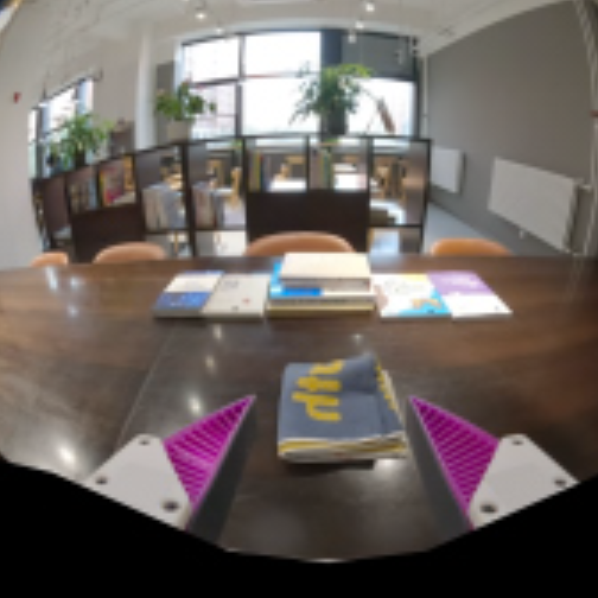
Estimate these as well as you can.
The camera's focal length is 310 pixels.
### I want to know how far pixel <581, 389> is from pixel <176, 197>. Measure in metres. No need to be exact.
about 2.36 m

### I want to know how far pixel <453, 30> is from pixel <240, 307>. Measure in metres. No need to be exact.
about 5.26 m

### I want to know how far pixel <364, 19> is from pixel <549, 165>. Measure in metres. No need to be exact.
about 4.07 m

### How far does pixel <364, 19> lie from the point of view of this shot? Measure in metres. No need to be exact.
about 3.59 m

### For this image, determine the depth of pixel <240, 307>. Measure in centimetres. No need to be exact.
about 77 cm

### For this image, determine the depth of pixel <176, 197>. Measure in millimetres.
about 2020 mm

